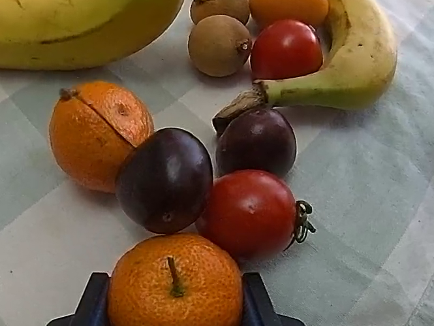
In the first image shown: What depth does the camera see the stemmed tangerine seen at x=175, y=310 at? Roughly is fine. Approximately 10 cm.
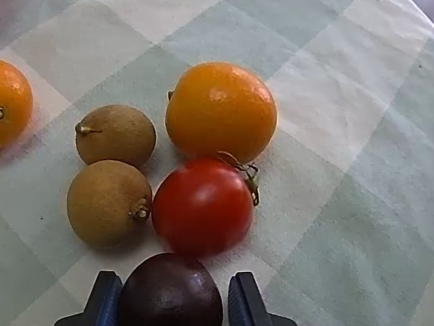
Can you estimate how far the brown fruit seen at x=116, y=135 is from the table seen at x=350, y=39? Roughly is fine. About 15 cm, straight-line.
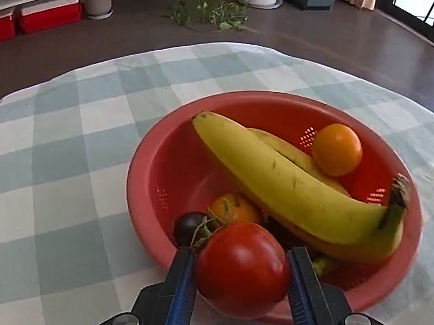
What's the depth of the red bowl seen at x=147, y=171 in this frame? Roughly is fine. About 23 cm from the camera.
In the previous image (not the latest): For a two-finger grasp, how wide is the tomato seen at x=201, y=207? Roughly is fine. About 3 cm across.
